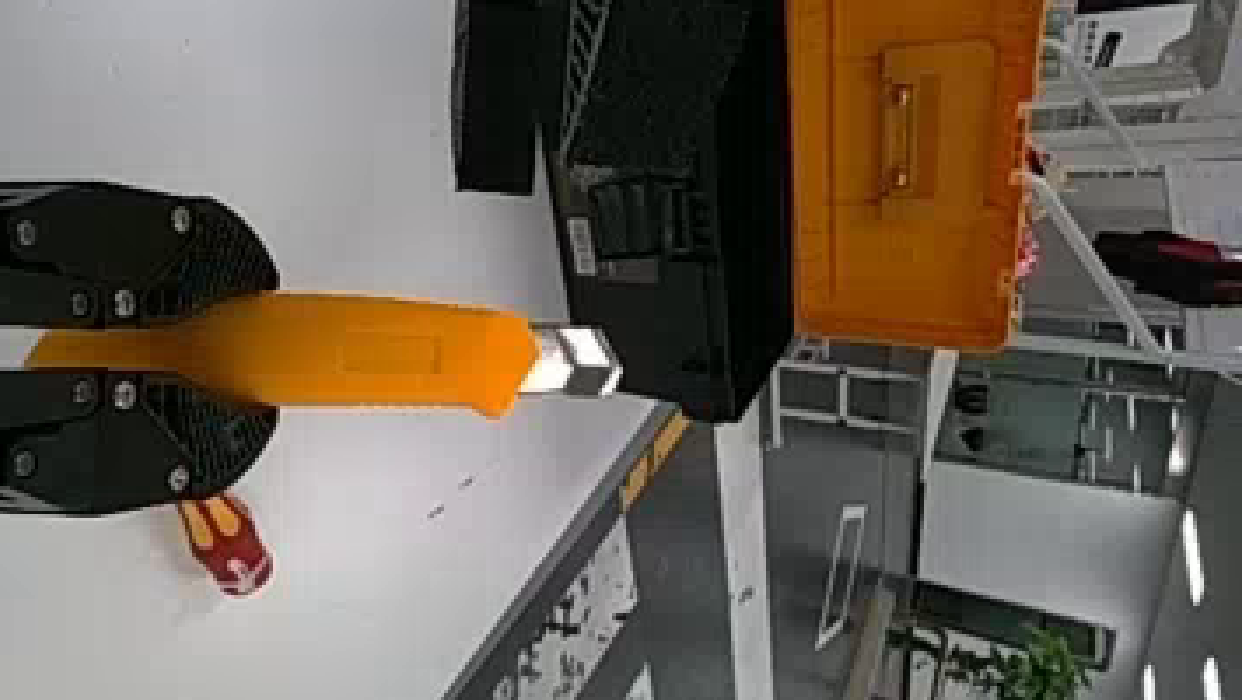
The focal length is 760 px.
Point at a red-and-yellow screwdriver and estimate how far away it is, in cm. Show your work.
Pixel: (222, 544)
Endpoints: (198, 555), (255, 529)
Apparent span = √((255 − 198)² + (555 − 529)²) = 63 px
Actual span ≈ 2.9 cm
Depth = focal length × actual span ÷ apparent span = 760 × 2.9 ÷ 63 = 35.0 cm
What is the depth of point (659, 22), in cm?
13.1
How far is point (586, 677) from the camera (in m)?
2.480
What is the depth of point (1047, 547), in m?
7.931
